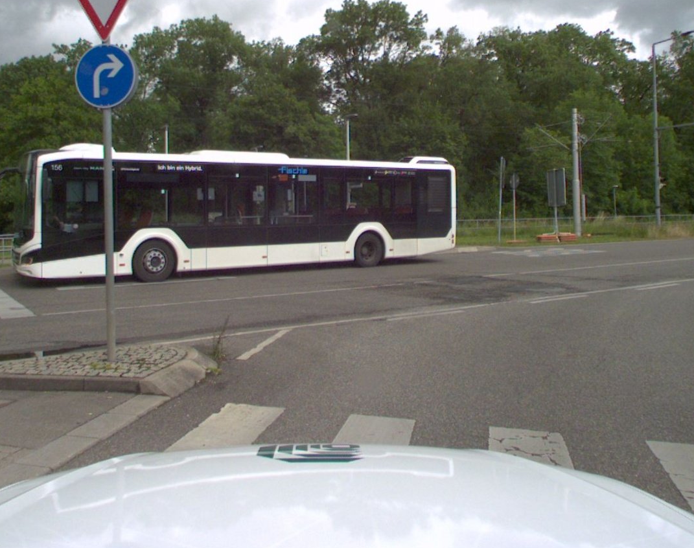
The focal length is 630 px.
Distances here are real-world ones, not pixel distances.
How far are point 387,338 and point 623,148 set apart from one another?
64.3 m

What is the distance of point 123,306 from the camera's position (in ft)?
33.6

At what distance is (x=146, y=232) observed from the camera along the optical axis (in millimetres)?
13673

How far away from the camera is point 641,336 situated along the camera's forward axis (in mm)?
7959

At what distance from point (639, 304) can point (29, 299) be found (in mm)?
10366

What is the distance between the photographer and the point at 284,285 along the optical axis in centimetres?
1323

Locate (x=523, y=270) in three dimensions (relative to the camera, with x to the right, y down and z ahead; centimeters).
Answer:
(437, -14, 1609)

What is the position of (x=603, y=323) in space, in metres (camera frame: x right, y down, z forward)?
(3.40, 0.62, 8.77)

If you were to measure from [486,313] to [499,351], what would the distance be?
8.21 ft

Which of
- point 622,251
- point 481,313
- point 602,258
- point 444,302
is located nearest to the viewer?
point 481,313

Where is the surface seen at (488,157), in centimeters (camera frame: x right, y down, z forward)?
(1681, -1401, 7563)

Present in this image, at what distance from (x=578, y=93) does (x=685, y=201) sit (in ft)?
54.4

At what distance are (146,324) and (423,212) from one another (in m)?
11.2

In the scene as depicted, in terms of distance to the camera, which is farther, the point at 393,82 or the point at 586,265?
the point at 393,82

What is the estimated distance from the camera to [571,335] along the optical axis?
26.0 feet

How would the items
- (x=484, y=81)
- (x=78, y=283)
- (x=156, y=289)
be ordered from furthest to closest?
(x=484, y=81) > (x=78, y=283) > (x=156, y=289)

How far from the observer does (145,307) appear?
1002cm

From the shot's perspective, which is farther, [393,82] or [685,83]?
[685,83]

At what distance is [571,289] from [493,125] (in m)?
61.9

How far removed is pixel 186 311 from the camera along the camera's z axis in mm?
9639

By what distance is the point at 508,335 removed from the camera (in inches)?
311

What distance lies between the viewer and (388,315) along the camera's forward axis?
363 inches

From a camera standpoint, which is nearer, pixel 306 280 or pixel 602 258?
pixel 306 280
